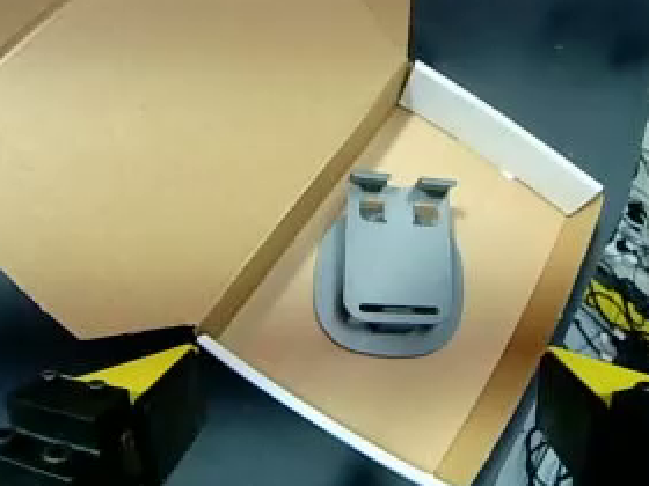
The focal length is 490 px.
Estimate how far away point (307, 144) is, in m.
0.238
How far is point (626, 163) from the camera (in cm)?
34.2
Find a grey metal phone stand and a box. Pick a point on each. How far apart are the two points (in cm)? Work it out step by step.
Grey metal phone stand: at (385, 283), depth ≈ 24.2 cm
Box: at (179, 65), depth ≈ 19.6 cm
Offset in the image plane ≈ 13.6 cm
Depth offset = 24.2 − 19.6 = 4.6 cm
Distance = √(offset in the image plane² + depth offset²) = √(13.6² + 4.6²) = 14.4 cm
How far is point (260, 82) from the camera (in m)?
0.222
